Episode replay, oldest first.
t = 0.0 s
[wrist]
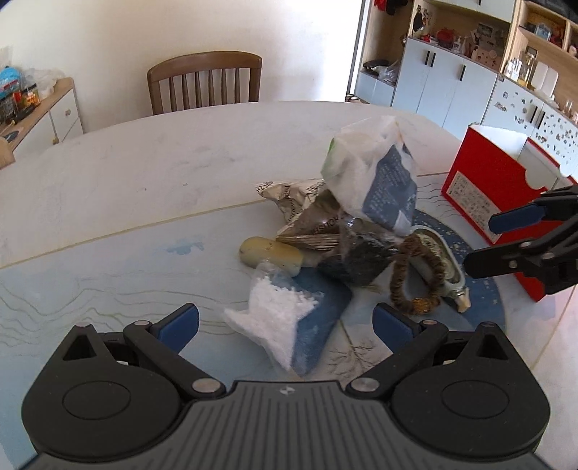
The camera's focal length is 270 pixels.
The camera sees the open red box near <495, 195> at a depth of 10 inches.
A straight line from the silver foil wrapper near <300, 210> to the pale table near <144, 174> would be 8 inches long.
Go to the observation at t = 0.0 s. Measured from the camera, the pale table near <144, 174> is 12 inches away.
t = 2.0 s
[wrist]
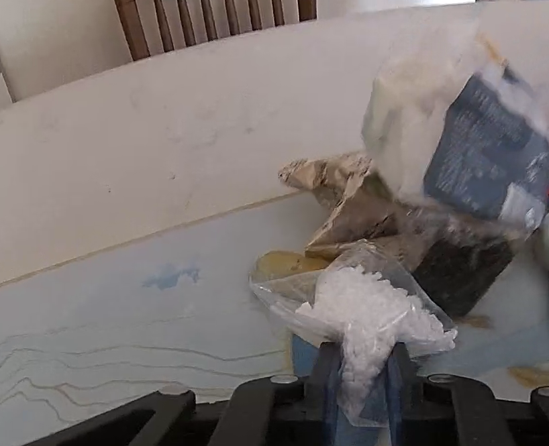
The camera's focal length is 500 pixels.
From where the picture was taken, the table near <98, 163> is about 15 inches away.
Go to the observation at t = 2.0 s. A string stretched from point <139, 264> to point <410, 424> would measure 9 inches.
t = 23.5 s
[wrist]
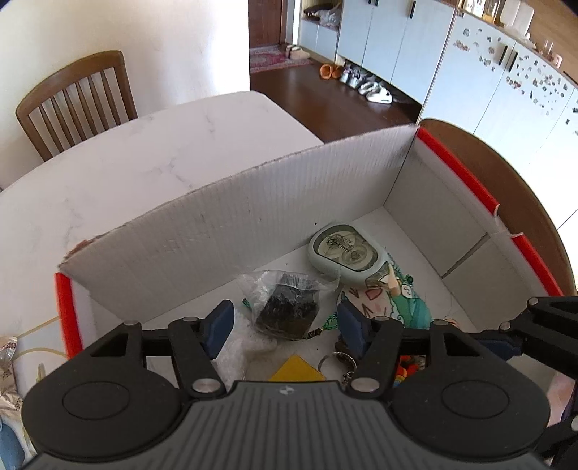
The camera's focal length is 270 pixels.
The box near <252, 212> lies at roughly 7 inches from the camera.
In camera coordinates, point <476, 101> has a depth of 45 inches.
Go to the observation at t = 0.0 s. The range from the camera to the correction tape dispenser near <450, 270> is 9 inches.
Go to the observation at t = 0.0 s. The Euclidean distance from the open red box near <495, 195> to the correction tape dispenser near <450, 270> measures 5 inches.
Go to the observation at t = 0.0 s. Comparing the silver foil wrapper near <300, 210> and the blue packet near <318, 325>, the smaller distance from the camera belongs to the blue packet.
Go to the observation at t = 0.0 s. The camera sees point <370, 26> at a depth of 85 inches.
